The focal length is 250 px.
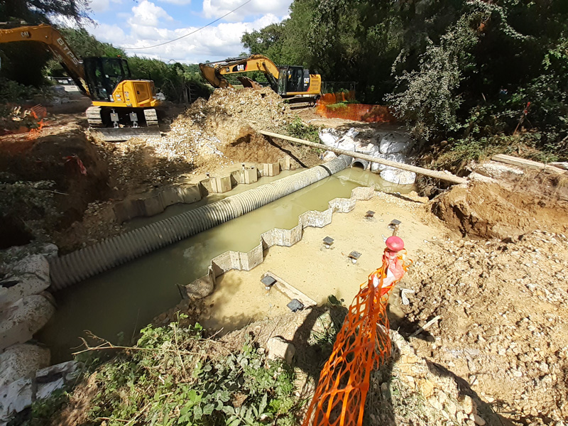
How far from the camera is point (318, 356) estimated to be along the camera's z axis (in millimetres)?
3180

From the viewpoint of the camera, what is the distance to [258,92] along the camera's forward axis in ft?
44.4

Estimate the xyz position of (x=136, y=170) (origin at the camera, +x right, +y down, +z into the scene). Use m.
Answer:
(-5.50, -1.60, 9.41)

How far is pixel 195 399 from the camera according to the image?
7.55 ft

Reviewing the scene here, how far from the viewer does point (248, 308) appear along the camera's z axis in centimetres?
494

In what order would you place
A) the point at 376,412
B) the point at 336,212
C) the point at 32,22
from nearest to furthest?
the point at 376,412 → the point at 336,212 → the point at 32,22

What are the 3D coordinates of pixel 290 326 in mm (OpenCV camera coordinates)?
(89, 1676, 3729)

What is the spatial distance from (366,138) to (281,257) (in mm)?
8662

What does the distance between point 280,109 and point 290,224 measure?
7870 millimetres

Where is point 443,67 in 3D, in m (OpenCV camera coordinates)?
(5.25, -4.80, 8.30)

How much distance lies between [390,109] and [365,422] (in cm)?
1491

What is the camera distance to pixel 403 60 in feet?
30.5

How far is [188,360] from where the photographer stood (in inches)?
113

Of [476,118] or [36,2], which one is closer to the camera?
[476,118]

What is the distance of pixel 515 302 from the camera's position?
4223 millimetres

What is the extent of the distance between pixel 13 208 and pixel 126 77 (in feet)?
25.3

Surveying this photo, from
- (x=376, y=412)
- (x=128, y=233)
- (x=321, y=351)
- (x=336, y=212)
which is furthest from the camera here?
(x=336, y=212)

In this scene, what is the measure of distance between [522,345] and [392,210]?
5.14 m

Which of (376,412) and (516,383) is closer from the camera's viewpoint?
(376,412)

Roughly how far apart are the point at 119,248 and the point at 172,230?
1.23m

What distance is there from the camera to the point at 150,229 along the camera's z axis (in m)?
6.44

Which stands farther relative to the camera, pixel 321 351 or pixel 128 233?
pixel 128 233

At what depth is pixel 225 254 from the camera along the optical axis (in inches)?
221
